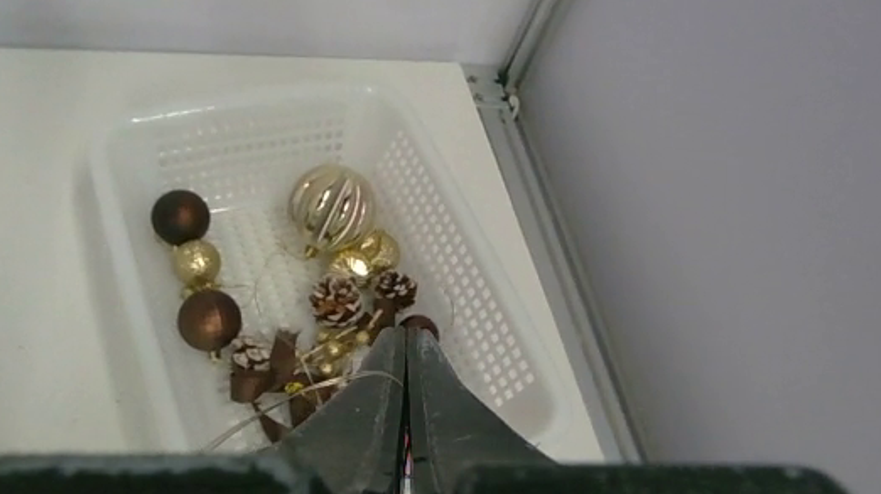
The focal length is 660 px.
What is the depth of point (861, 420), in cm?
43.9
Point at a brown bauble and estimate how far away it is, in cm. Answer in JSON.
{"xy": [210, 316], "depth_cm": 49.2}
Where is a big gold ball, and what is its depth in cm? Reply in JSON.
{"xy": [194, 260], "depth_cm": 52.3}
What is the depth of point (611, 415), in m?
0.617
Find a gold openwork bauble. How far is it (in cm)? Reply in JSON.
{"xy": [333, 206], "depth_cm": 54.3}
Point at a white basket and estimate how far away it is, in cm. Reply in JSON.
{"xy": [240, 150], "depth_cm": 56.7}
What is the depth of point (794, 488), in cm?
3.3
